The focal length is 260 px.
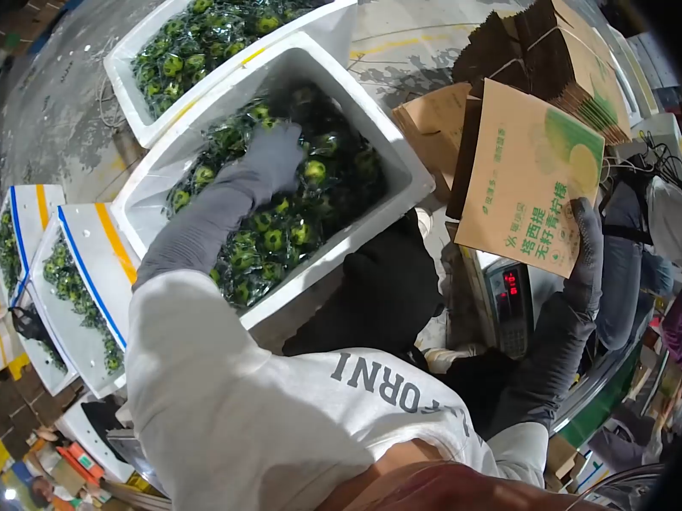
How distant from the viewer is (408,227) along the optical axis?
40.1 centimetres

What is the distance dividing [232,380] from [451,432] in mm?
184

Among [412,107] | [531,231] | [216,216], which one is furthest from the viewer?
[412,107]

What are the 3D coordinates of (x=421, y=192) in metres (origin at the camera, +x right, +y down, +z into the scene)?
(0.128, -0.100, 0.397)

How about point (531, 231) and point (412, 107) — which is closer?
point (531, 231)

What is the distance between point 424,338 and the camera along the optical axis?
75.2 cm

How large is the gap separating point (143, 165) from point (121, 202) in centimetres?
9.1

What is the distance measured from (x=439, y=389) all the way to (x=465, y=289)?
0.528m

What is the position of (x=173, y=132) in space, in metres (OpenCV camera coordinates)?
(-0.279, -0.214, 0.342)

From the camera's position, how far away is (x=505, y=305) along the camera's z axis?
580 mm

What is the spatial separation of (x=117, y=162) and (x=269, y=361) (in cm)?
90.6

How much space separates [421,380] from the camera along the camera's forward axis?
0.860ft

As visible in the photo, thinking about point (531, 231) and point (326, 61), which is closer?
point (531, 231)

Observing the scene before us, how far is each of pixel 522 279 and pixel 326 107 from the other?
598 millimetres

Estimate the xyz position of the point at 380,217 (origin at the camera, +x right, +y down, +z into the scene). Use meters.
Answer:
(0.061, -0.059, 0.404)

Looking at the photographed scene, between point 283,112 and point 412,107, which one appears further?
point 412,107

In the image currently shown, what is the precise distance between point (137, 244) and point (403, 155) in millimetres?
500

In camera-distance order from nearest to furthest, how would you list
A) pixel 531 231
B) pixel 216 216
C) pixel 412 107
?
1. pixel 531 231
2. pixel 216 216
3. pixel 412 107

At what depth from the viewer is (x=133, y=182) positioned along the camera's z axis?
35.2 centimetres

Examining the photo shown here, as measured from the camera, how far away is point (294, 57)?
0.363 m

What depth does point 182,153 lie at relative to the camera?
41.1cm

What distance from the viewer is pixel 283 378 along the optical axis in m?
0.193

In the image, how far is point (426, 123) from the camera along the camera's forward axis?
20.82 inches
